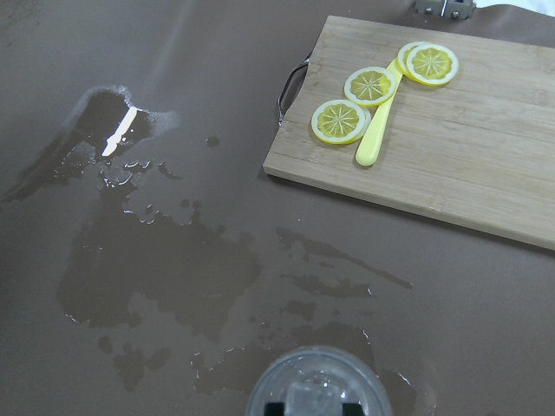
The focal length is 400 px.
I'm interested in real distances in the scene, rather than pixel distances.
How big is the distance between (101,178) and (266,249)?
0.752 ft

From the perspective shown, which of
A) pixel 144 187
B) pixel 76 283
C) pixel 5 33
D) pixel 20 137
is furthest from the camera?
pixel 5 33

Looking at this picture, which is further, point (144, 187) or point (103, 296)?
point (144, 187)

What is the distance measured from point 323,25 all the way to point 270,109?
0.496 feet

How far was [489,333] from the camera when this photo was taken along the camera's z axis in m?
0.354

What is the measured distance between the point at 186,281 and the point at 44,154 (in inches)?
10.74

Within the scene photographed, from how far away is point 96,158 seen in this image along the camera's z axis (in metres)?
0.504

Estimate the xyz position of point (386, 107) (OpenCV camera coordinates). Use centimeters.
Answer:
(11.8, -10.9, 44.1)

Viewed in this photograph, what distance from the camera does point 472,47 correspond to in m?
0.468

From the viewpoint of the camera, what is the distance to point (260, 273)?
0.409 m

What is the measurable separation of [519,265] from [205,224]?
31.6cm

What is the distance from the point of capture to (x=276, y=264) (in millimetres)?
410

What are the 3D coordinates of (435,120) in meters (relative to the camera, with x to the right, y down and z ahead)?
(0.170, -0.094, 0.434)

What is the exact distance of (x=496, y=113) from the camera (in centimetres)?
42.6

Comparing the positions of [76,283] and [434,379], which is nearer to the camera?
[434,379]

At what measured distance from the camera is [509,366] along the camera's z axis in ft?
1.118

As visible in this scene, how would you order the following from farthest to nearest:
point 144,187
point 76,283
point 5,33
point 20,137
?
1. point 5,33
2. point 20,137
3. point 144,187
4. point 76,283

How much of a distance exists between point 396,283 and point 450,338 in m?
0.065

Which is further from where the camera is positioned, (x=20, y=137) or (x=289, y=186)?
(x=20, y=137)

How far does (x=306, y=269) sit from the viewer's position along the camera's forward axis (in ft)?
1.321

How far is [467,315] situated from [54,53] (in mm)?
651

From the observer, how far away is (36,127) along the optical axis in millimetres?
541

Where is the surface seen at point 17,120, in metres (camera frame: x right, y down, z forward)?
(-0.360, -0.119, 0.552)
